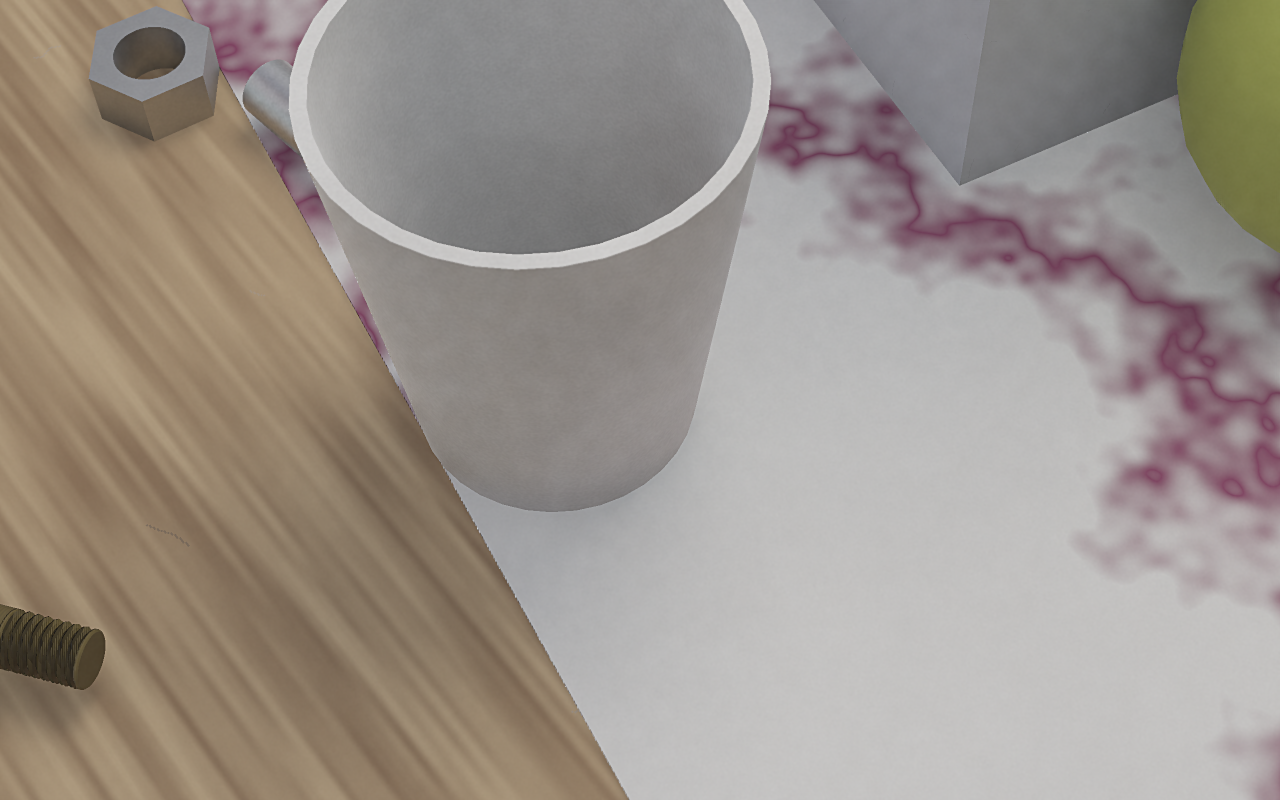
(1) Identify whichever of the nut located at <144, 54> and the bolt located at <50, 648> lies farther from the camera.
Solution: the nut
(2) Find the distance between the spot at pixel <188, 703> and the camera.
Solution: 39.9 cm
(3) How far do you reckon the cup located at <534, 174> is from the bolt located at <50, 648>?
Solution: 13.1 cm
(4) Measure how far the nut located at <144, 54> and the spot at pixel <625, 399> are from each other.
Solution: 17.2 cm
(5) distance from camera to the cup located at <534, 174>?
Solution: 42.5 cm
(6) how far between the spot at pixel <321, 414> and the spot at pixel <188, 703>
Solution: 6.9 cm
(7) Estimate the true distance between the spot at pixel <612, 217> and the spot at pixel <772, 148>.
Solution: 5.9 cm
